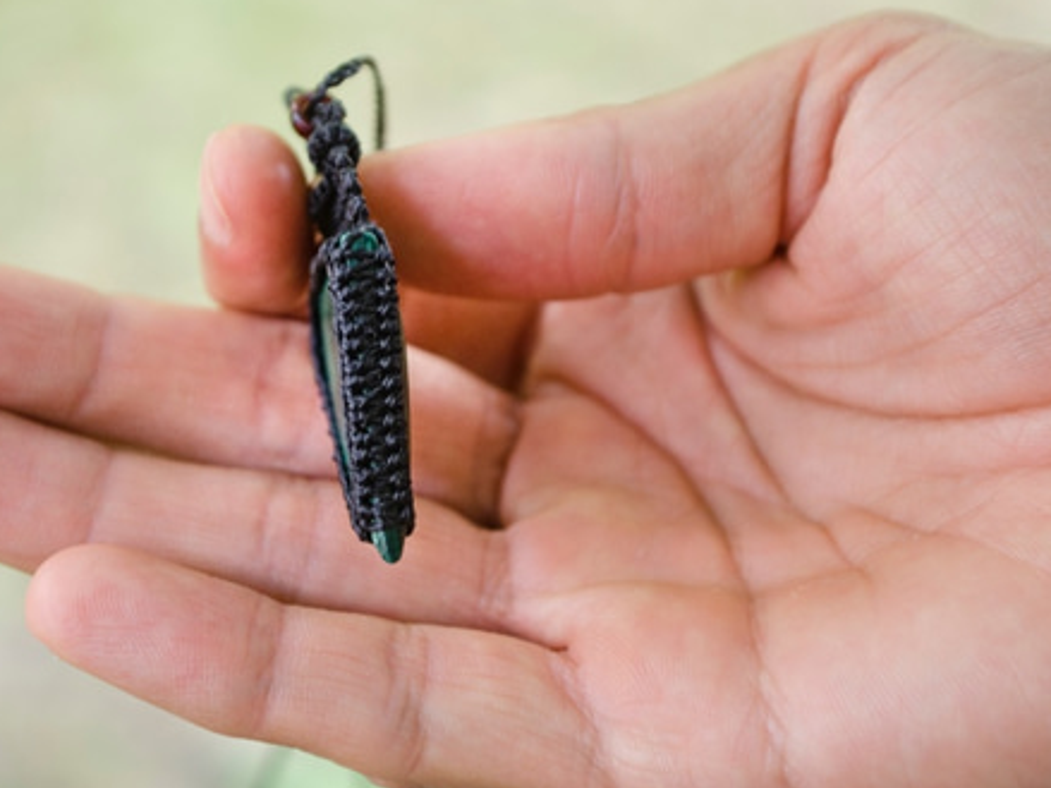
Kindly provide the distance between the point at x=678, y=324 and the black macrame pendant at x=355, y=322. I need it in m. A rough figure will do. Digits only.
0.07

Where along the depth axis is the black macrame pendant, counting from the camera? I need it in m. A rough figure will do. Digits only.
0.19

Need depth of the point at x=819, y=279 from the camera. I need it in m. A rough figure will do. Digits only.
0.22

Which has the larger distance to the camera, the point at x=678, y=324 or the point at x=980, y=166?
point at x=678, y=324

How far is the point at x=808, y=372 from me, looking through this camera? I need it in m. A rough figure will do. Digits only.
0.22

